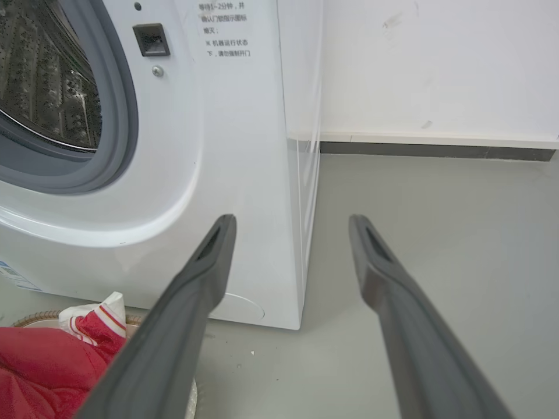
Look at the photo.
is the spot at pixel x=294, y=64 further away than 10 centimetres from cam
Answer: yes
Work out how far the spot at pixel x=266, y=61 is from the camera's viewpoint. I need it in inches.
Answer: 7.6 inches
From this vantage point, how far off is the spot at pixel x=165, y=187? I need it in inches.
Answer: 12.9 inches
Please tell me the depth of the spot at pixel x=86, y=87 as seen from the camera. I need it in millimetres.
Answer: 635 millimetres
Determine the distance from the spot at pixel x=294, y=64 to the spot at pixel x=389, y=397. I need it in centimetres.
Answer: 48.7 centimetres
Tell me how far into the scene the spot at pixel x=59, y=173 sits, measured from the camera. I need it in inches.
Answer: 14.0 inches
